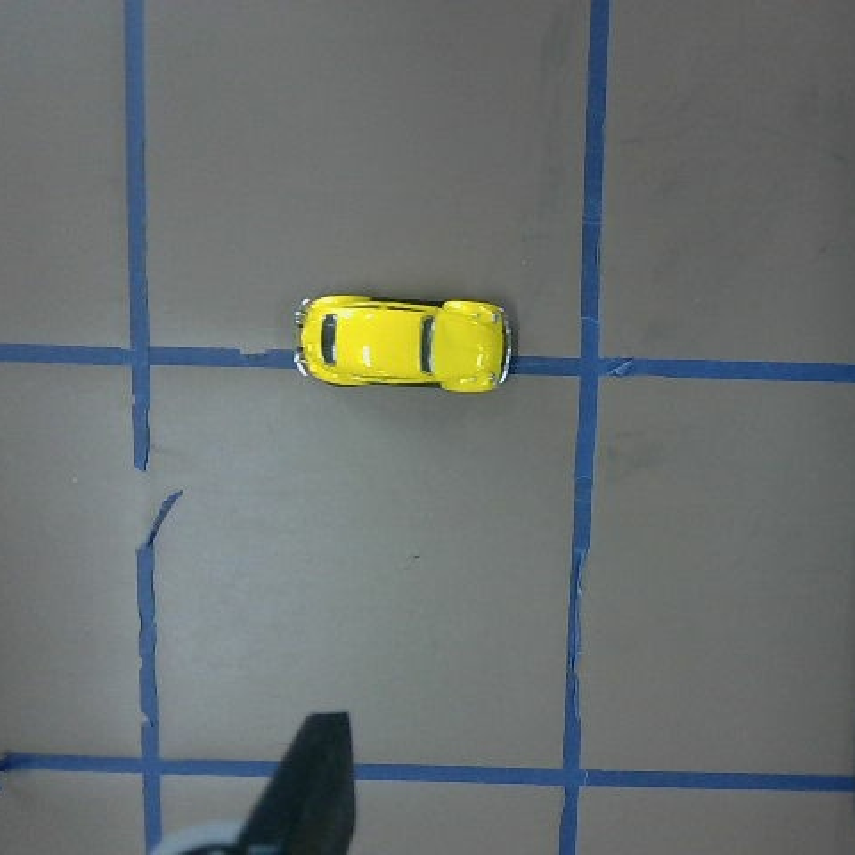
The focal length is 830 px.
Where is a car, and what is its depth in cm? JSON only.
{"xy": [449, 346], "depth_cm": 41.9}
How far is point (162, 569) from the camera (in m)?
0.471
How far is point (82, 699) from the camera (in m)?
0.481
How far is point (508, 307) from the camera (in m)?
0.452
